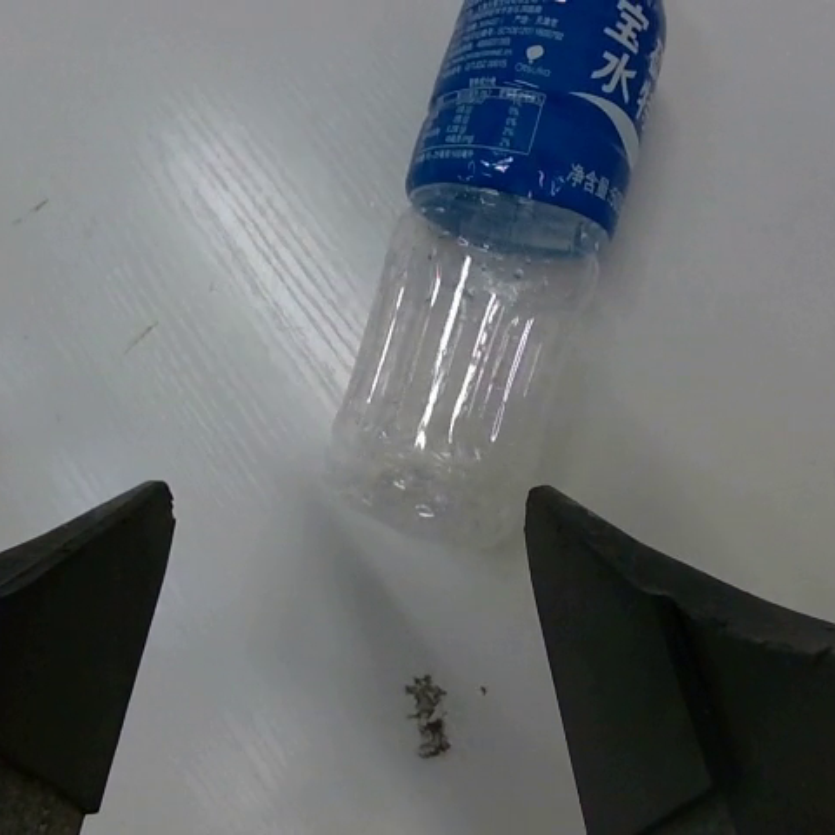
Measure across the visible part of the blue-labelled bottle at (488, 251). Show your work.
Real size ≈ 7.1 cm
Opposite edges: (399, 224), (595, 284)
Size in the image = √((595 − 399)² + (284 − 224)²) = 205 px
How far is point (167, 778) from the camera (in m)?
0.251
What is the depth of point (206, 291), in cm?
24.8
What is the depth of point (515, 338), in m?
0.237
